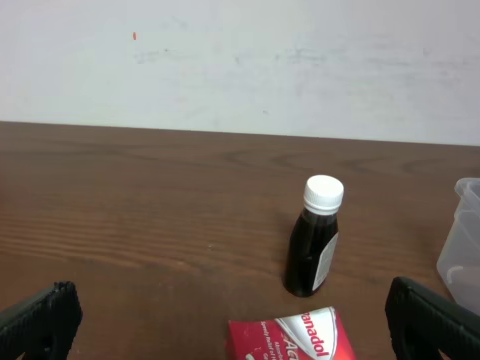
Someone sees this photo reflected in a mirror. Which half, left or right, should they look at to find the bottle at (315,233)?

left

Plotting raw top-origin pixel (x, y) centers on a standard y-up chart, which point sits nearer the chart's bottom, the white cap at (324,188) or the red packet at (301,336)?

the white cap

